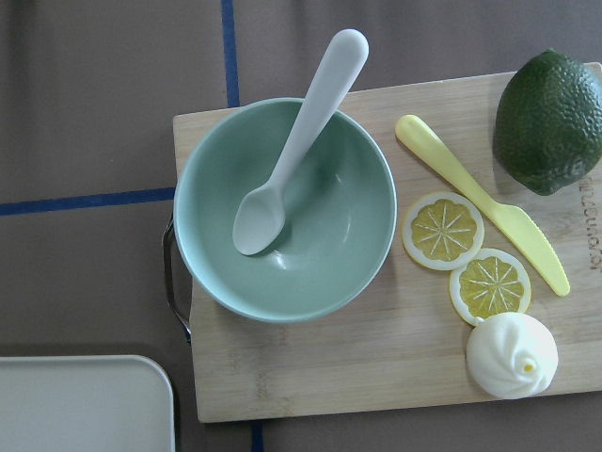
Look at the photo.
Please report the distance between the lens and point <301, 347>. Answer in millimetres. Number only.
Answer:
326
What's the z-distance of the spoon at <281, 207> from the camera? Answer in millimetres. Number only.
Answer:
289
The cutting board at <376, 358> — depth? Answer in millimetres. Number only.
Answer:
323
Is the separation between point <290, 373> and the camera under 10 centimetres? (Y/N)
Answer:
N
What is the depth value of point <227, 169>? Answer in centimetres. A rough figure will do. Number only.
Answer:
29
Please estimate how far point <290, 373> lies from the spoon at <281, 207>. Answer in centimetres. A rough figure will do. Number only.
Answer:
13
